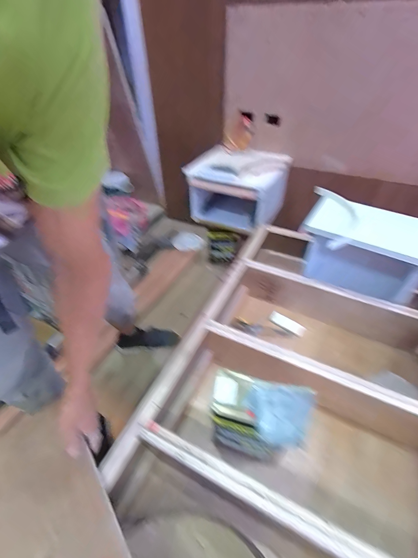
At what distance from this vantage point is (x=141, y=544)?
0.537m

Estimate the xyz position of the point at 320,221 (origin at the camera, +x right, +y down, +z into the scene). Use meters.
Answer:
(0.431, -0.223, 1.027)

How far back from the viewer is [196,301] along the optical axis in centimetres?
139.5

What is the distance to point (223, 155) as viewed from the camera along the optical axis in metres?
1.345

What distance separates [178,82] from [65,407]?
158.6 centimetres

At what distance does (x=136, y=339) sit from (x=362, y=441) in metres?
0.833

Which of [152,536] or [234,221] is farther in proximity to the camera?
[234,221]

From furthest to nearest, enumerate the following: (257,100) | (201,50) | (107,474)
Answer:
(257,100) > (201,50) > (107,474)

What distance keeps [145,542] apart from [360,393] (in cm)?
56.2

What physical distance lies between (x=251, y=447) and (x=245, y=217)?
950mm

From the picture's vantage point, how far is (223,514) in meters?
0.574

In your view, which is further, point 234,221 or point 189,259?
point 189,259

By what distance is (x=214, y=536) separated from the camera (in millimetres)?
552

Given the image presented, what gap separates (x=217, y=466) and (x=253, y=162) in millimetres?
1242

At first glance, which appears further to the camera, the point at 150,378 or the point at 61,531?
the point at 150,378

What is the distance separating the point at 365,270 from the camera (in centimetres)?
93.8

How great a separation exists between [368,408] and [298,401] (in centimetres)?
27.6

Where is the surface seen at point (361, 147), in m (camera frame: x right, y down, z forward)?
(0.863, -0.743, 1.499)

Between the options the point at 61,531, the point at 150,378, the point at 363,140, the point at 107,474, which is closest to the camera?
the point at 61,531

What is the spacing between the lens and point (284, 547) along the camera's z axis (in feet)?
1.746

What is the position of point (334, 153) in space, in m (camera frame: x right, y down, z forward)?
(0.753, -0.753, 1.594)

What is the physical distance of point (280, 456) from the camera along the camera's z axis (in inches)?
26.01

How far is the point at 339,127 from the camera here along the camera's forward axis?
1.484 metres
